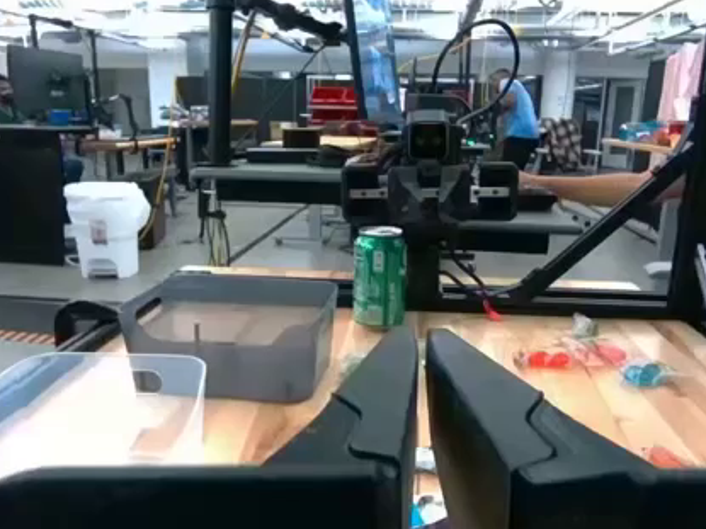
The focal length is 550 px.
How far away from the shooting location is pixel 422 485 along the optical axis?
1.312 feet

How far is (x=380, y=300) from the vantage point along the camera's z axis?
2.211 ft

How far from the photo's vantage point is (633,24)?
4175 millimetres

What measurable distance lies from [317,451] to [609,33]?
4.949 metres

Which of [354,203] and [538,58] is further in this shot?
[538,58]

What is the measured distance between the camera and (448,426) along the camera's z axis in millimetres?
85

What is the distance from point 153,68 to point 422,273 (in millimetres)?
4907

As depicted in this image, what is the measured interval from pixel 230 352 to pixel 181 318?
0.521ft

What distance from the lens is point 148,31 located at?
482.7 centimetres

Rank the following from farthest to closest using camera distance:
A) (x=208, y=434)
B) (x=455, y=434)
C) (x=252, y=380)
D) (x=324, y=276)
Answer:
(x=324, y=276), (x=252, y=380), (x=208, y=434), (x=455, y=434)

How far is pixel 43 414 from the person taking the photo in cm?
49.4

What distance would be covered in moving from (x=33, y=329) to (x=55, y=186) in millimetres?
1403

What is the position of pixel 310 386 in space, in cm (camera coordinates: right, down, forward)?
(-3.9, 11.5, 52.0)

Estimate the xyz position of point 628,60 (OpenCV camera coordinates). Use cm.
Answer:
(219.9, -162.8, 426.7)

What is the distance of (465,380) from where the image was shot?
0.081m

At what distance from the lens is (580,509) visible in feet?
0.146

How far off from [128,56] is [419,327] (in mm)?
5102

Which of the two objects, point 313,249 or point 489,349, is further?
point 313,249

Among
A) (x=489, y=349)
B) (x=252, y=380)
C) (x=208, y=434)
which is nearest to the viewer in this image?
(x=208, y=434)

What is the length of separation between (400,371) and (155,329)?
560 mm

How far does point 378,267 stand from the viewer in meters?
0.664

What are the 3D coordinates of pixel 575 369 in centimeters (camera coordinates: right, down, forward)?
(23.9, 11.3, 58.2)

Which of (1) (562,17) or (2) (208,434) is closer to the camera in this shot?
(2) (208,434)
